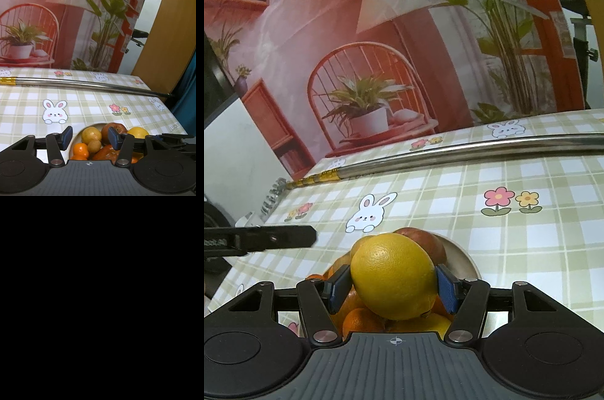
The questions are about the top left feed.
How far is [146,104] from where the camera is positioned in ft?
1.560

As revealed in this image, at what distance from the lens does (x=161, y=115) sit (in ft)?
1.462

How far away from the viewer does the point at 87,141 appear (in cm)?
21.6

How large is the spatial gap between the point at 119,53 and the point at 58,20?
0.485 m

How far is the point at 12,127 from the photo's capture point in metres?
0.206

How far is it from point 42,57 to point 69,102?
0.432 m

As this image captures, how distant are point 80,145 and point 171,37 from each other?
73.1cm

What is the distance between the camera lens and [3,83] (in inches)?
11.43

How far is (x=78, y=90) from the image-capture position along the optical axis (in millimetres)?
400

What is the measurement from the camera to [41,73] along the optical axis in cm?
42.1

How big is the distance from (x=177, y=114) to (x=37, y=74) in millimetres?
798

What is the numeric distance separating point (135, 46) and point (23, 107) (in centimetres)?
108.3

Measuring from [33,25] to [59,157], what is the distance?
2.115 feet

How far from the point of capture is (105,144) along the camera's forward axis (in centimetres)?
23.9

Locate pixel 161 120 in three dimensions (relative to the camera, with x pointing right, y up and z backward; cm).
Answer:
(27.3, -9.3, -41.6)

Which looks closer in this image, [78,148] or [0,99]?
[78,148]

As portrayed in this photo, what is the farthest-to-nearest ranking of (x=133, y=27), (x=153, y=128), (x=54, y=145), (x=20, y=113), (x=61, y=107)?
(x=133, y=27) > (x=153, y=128) > (x=61, y=107) > (x=20, y=113) > (x=54, y=145)

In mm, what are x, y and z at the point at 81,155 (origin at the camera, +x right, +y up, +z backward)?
(-30, -108, -189)

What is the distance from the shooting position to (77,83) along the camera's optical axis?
1.293ft

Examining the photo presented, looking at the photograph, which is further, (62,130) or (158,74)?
(158,74)

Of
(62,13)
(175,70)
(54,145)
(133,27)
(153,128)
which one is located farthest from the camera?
(133,27)

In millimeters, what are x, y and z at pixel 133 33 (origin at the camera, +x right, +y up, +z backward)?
(333, 582, -859)

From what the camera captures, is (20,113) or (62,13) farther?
(62,13)
